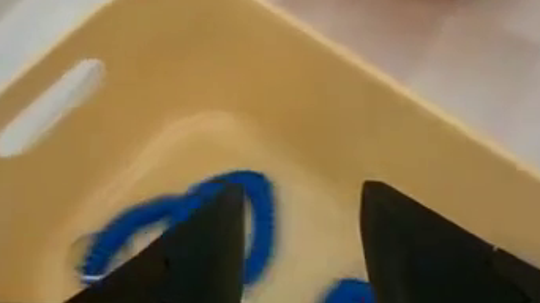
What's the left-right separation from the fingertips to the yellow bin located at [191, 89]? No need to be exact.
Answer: left by 3 cm
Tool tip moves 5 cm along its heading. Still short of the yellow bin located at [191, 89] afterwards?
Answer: yep
